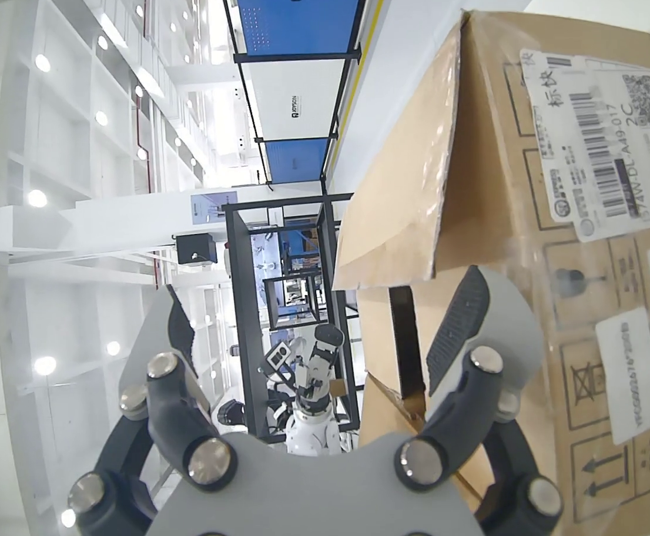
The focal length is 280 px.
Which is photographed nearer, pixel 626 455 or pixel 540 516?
pixel 540 516

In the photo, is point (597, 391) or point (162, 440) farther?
point (597, 391)

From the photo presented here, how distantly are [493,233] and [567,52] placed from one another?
0.279 feet

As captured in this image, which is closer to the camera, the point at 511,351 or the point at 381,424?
the point at 511,351

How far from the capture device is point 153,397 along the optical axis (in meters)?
0.072

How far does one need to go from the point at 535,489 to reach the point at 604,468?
0.077 metres

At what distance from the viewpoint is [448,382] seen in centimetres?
7.2

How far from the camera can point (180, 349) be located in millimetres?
93

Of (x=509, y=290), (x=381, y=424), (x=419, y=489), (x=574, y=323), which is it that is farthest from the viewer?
(x=381, y=424)

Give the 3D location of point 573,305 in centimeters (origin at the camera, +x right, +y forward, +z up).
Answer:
(9.5, 10.3, -1.5)

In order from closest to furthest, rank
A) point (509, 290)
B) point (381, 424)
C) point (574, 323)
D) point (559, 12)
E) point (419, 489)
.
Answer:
point (419, 489), point (509, 290), point (574, 323), point (559, 12), point (381, 424)

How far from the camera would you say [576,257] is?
10.4 cm

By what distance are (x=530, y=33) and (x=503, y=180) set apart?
65 millimetres

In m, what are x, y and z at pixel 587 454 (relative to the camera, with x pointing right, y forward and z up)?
(0.101, 0.102, -0.072)

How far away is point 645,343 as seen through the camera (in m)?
0.102

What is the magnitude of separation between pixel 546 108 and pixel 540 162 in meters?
0.024

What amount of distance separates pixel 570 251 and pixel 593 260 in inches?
0.42

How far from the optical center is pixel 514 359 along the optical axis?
0.234 ft

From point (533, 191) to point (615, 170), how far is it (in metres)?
0.041

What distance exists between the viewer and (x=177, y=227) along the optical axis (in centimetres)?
383.6

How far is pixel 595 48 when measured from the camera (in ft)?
0.355

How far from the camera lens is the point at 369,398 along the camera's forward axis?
1.230ft

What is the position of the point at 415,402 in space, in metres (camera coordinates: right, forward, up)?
(0.089, 0.281, -0.135)
